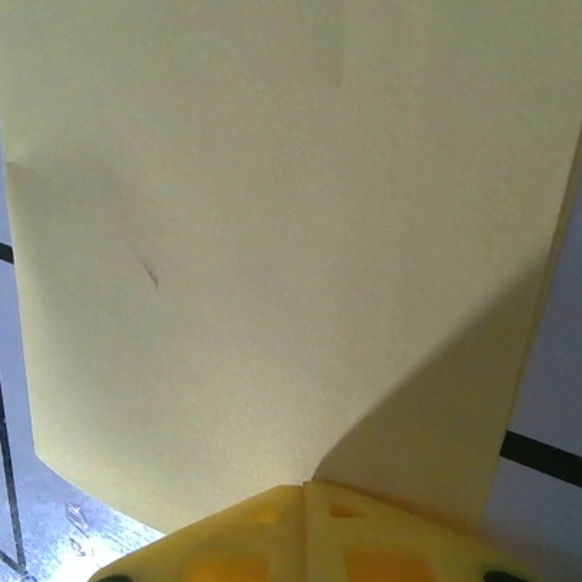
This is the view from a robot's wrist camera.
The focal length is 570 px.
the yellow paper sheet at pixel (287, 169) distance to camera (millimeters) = 77
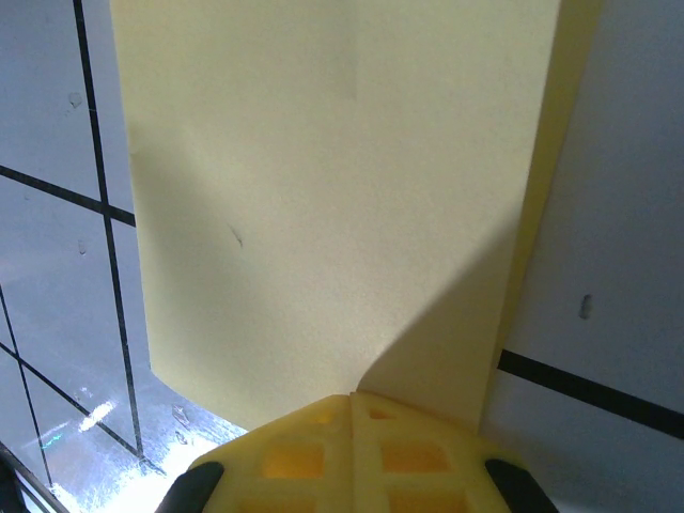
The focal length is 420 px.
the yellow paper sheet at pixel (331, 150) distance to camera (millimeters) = 75
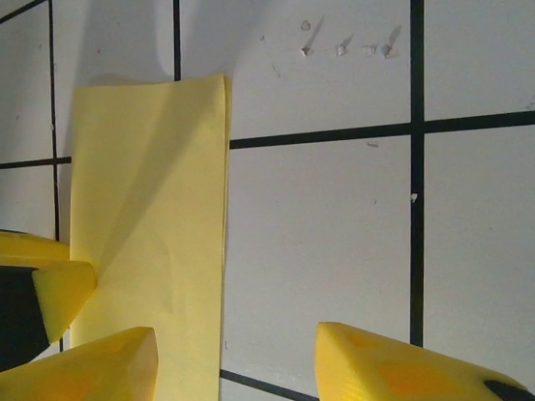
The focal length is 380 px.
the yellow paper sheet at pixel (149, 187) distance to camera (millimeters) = 188
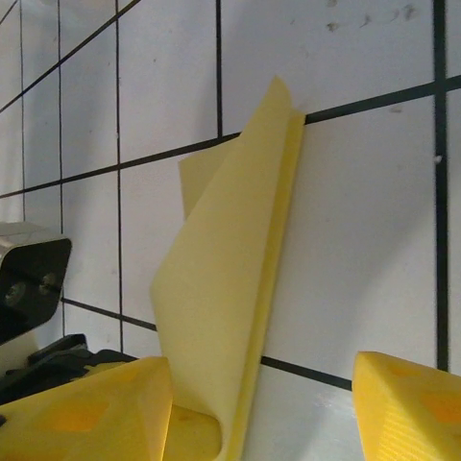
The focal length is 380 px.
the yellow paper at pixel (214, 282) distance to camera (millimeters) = 163
